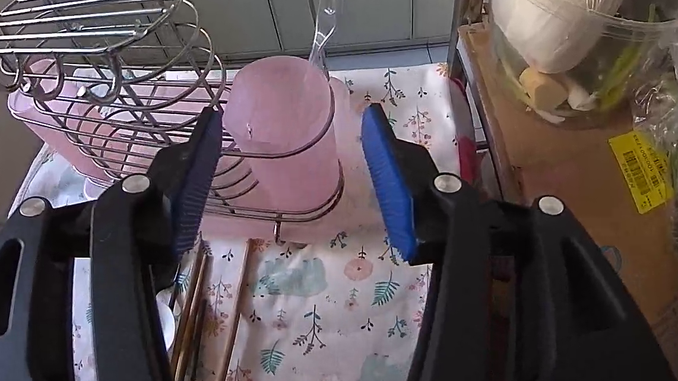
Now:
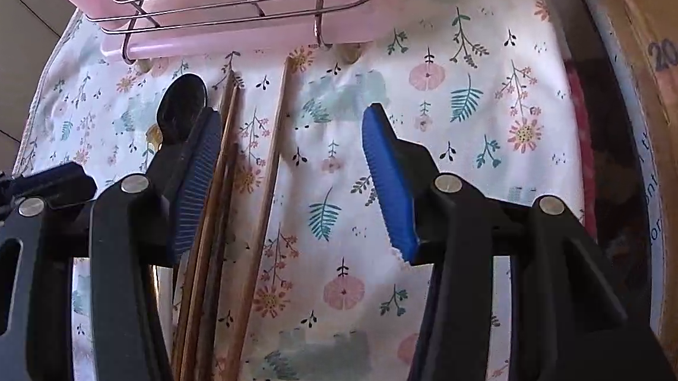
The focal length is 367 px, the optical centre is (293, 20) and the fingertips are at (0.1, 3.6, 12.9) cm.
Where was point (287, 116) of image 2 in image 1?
[247, 285]
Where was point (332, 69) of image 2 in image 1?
[284, 253]
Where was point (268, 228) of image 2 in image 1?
[230, 362]
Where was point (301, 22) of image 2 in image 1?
[263, 223]
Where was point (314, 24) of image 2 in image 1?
[274, 227]
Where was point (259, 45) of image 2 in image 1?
[227, 231]
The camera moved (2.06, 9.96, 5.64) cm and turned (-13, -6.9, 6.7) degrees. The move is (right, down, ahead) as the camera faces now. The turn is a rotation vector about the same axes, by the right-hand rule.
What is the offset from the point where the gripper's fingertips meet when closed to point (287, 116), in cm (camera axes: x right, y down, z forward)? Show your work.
Same point in image 1: (247, 285)
Lens distortion: too large to triangulate
Depth by eye ≈ 23.7 cm
Right of the camera = (x − centre x) × depth / focal length = (287 − 293) × 23.7 / 367 = -0.4 cm
Down from the camera = (y − centre y) × depth / focal length = (116 − 20) × 23.7 / 367 = 6.2 cm
From the fingertips = (right, down, depth) − fingertips = (-0.4, 6.2, 23.7) − (0.1, 3.6, 12.9) = (-0.5, 2.6, 10.8) cm
Would closing now pinch that exact spot? no
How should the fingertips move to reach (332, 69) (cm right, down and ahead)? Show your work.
Same point in image 1: (284, 253)
Lens distortion: too large to triangulate
Depth by eye ≈ 25.1 cm
Right of the camera = (x − centre x) × depth / focal length = (332 − 293) × 25.1 / 367 = 2.7 cm
Down from the camera = (y − centre y) × depth / focal length = (69 − 20) × 25.1 / 367 = 3.4 cm
From the fingertips = (right, down, depth) − fingertips = (2.7, 3.4, 25.1) − (0.1, 3.6, 12.9) = (2.6, -0.2, 12.2) cm
Would closing now pinch that exact spot? no
